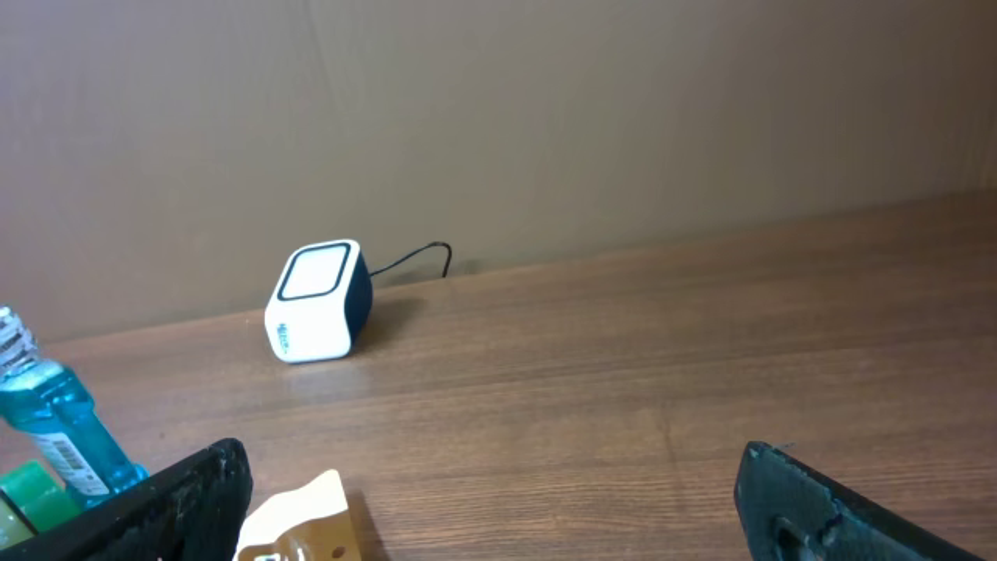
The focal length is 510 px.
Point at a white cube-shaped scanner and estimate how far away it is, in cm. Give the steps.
Position in the image: (317, 314)
Opposite edges: (267, 307), (371, 294)
Size in pixels = √((371 − 267)² + (307 − 294)²) = 105 px
True size ≈ 10.8 cm
Depth = focal length × true size / size in pixels = 510 × 10.8 / 105 = 52.5 cm
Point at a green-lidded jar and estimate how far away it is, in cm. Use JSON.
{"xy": [39, 507], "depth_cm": 32.6}
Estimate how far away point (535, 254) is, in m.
0.637
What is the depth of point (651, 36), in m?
0.521
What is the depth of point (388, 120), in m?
0.577
